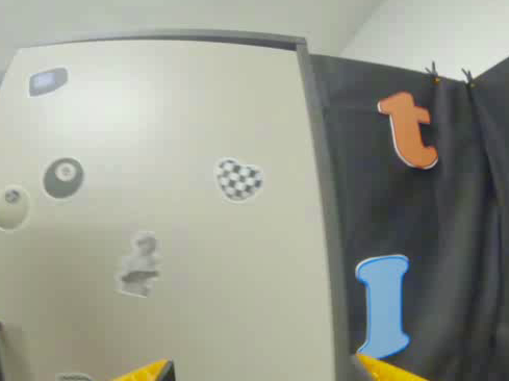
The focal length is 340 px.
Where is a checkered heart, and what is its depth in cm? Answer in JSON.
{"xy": [238, 179], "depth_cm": 35.7}
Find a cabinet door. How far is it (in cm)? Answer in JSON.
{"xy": [172, 308], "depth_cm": 30.2}
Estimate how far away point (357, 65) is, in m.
1.03
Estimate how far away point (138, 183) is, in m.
0.33
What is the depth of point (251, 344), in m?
0.31
